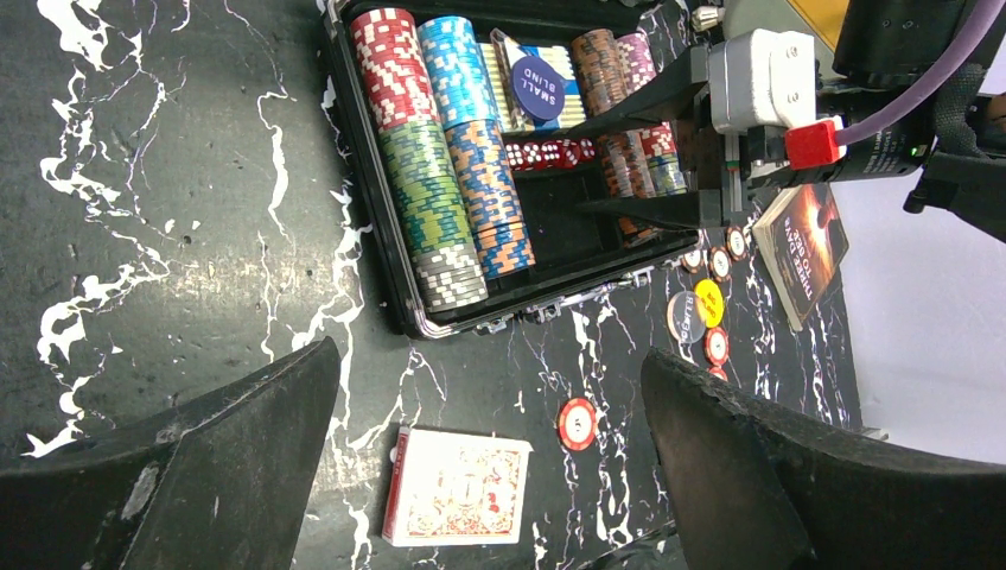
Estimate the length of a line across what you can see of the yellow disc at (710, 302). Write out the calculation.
True size: about 4.9 cm
Opposite edges: (706, 279), (715, 325)
Apparent size = sqrt((715 - 706)^2 + (325 - 279)^2) = 47 px
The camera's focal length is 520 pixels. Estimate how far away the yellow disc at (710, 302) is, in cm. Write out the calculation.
Depth = focal length * true size / apparent size = 520 * 4.9 / 47 = 54.2 cm
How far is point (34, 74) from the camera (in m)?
0.23
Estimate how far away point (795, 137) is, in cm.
22.7
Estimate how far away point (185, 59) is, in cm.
27.1
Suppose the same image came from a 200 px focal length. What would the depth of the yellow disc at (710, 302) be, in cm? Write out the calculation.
Depth = focal length * true size / apparent size = 200 * 4.9 / 47 = 20.9 cm
